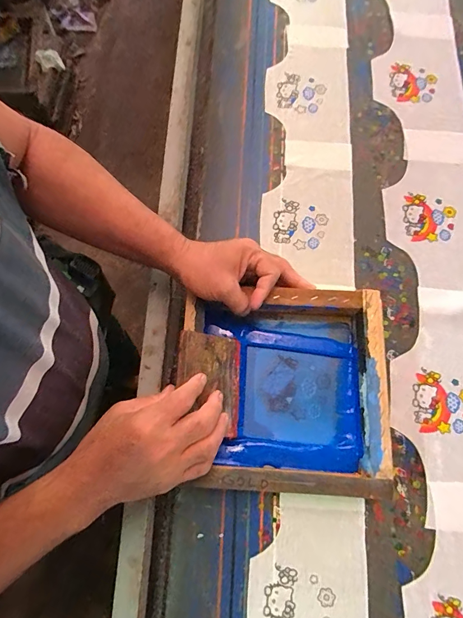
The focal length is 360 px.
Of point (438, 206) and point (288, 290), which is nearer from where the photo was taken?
point (288, 290)

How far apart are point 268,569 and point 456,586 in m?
0.22

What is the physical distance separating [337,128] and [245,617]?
0.69 meters

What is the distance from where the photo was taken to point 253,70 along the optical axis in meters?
0.62

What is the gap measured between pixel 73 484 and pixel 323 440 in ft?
0.96

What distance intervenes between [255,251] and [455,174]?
0.38 meters

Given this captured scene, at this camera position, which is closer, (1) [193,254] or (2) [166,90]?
(1) [193,254]

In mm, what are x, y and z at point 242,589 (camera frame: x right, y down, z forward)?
(12, 326, 402)

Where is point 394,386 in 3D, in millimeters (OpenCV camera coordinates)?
(218, 105, 481)

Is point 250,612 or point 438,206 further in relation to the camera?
point 438,206

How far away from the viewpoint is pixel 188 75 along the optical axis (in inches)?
25.15

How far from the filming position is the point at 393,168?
579 mm

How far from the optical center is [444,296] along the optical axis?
516 millimetres

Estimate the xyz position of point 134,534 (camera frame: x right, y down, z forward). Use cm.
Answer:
(-12.1, 28.2, 43.1)

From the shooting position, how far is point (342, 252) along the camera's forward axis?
53.1 cm

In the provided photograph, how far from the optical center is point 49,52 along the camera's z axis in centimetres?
145.5

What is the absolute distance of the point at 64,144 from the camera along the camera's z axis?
0.42 metres

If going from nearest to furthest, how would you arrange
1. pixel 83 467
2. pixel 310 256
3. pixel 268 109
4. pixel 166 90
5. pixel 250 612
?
pixel 83 467, pixel 250 612, pixel 310 256, pixel 268 109, pixel 166 90

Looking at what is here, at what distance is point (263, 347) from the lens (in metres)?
0.48

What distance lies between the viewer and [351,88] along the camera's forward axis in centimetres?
62.1

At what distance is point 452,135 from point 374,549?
2.045 ft

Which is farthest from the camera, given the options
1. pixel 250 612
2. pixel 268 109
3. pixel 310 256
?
pixel 268 109

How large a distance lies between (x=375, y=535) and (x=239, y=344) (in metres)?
0.28
